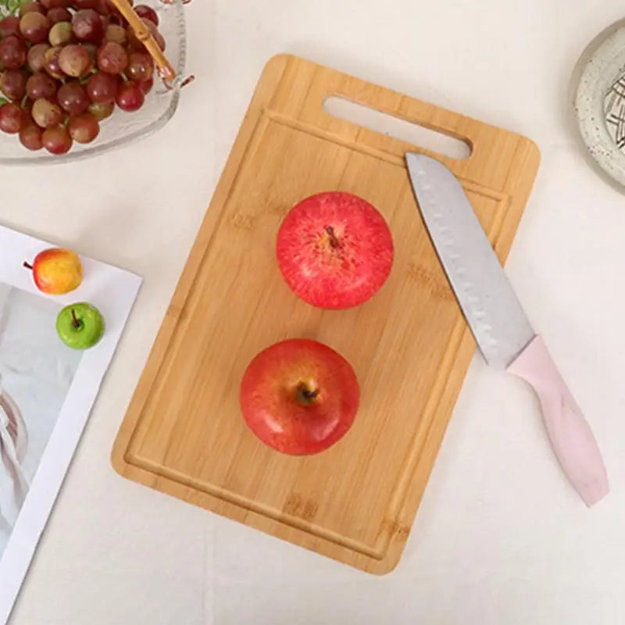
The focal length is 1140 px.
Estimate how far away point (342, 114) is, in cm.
83.1
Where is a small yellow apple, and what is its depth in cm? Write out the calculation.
Pixel: (56, 271)
Endpoints: (24, 266), (82, 273)
Apparent size = √((82 - 24)² + (273 - 266)²) = 58 px
True size ≈ 4.1 cm
Depth = focal length × true size / apparent size = 1140 × 4.1 / 58 = 80.6 cm
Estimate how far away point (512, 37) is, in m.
0.85
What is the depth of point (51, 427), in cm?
80.5
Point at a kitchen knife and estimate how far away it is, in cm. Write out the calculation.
Pixel: (502, 319)
Endpoints: (412, 153), (602, 497)
Apparent size = √((602 - 412)² + (497 - 153)²) = 393 px
True size ≈ 28.0 cm
Depth = focal length × true size / apparent size = 1140 × 28.0 / 393 = 81.2 cm
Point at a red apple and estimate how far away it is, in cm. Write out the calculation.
Pixel: (300, 396)
Endpoints: (241, 390), (358, 404)
Apparent size = √((358 - 241)² + (404 - 390)²) = 118 px
True size ≈ 7.8 cm
Depth = focal length × true size / apparent size = 1140 × 7.8 / 118 = 75.4 cm
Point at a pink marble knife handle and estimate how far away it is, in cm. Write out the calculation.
Pixel: (564, 423)
Endpoints: (528, 345), (598, 500)
Apparent size = √((598 - 528)² + (500 - 345)²) = 170 px
True size ≈ 12.1 cm
Depth = focal length × true size / apparent size = 1140 × 12.1 / 170 = 81.1 cm
